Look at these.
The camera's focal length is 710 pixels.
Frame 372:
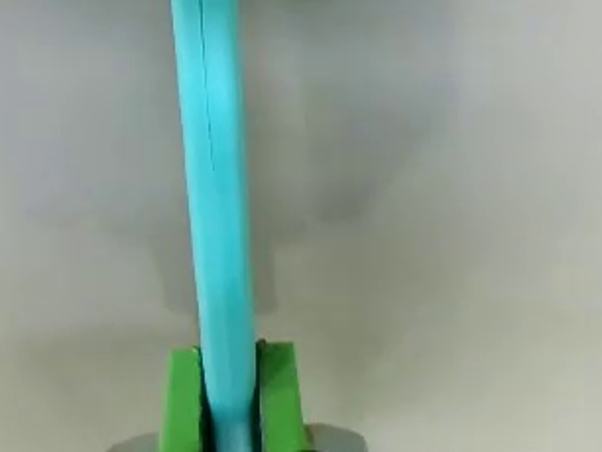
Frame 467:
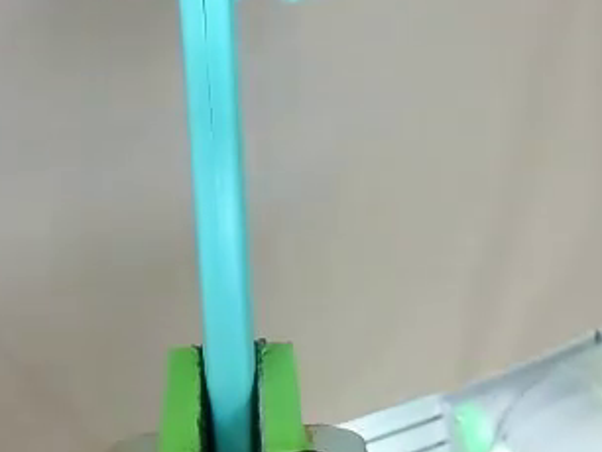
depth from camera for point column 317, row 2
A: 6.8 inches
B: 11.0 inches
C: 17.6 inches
C
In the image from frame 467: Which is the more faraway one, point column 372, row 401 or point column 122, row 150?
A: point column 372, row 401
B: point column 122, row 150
A
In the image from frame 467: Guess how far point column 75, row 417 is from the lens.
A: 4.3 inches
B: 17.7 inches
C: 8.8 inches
B
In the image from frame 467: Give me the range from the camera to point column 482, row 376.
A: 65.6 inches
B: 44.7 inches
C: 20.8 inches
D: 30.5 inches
C
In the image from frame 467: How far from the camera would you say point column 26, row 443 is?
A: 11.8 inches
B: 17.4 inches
B
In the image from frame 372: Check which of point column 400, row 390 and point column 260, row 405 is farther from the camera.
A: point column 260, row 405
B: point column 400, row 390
B
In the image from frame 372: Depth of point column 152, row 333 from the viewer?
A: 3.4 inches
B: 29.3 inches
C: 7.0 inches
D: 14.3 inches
C
